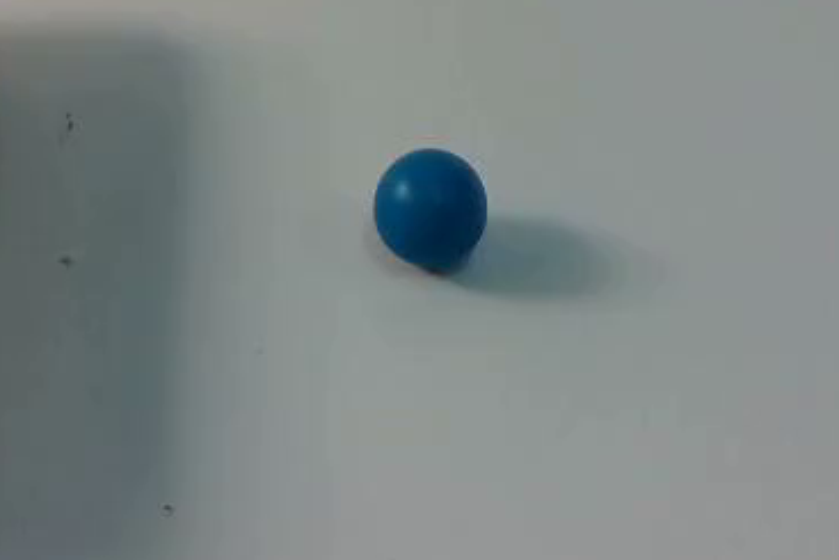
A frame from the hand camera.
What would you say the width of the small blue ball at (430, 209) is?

1.7 in

